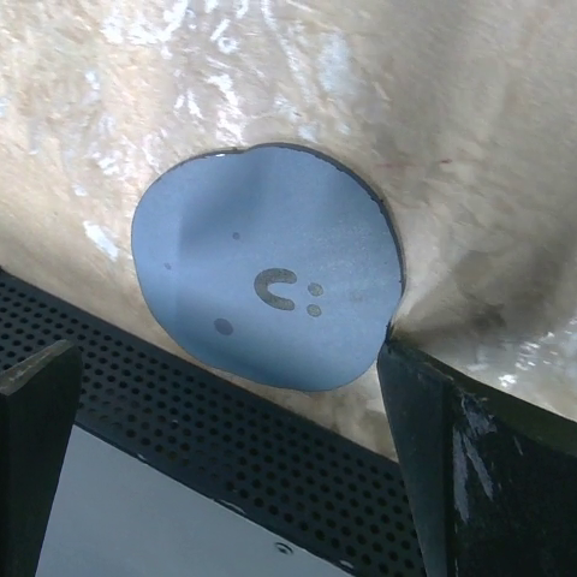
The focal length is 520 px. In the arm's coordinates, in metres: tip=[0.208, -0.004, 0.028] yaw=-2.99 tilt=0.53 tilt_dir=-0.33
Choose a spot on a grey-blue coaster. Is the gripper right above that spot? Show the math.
Grey-blue coaster: pixel (262, 239)
Where the gripper would land: (257, 315)
Error right in the picture ~ 0.001 m
Error up in the picture ~ 0.026 m
Picture right, in the arm's axes = (cos(yaw), sin(yaw)) = (cos(-2.99), sin(-2.99)) = (-0.989, -0.151)
Picture up, in the arm's axes = (-sin(yaw), cos(yaw)) = (0.151, -0.989)
Move = error right * picture right + error up * picture up = 0.001 * (-0.989, -0.151) + 0.026 * (0.151, -0.989) = (0.003, -0.026) m
Goal = tip + move = (0.208, -0.004) + (0.003, -0.026) = (0.211, -0.030) m
Length of the move = sqrt(0.003**2 + (-0.026)**2) = 0.026 m
Lined up (within 0.02 m)? 0.026 >= 0.02, so no
